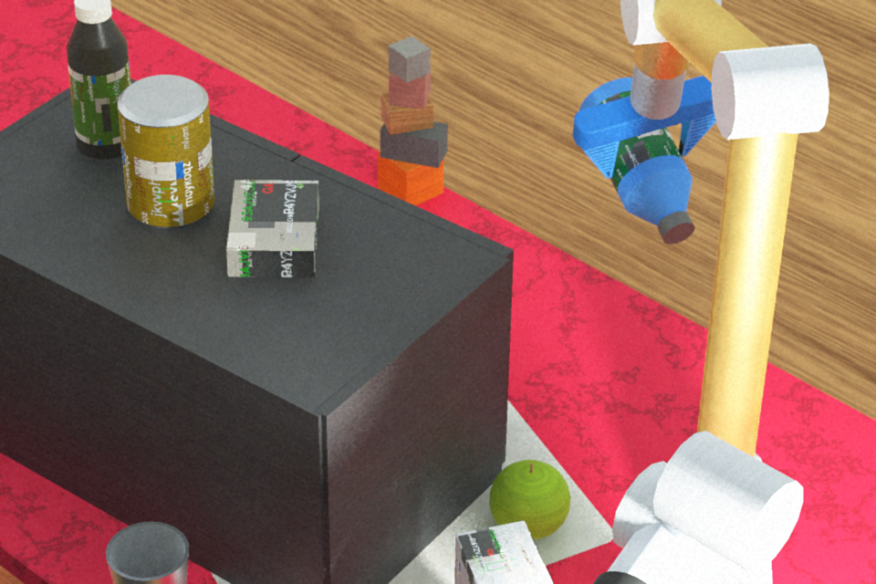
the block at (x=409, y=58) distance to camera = 2.2 m.
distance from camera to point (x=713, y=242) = 3.3 m.
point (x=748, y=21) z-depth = 3.8 m.
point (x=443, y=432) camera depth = 1.9 m.
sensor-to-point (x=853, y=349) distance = 3.1 m.
